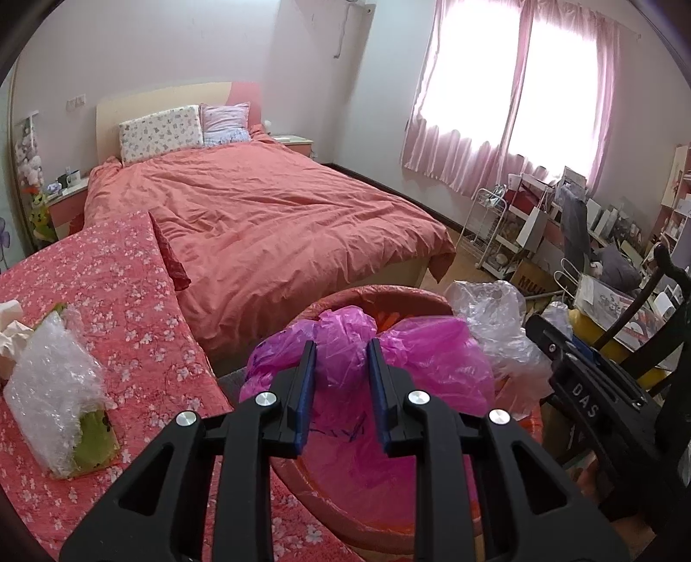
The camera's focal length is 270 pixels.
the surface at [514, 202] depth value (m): 1.47
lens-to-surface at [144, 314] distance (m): 0.20
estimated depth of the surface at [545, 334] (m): 0.13
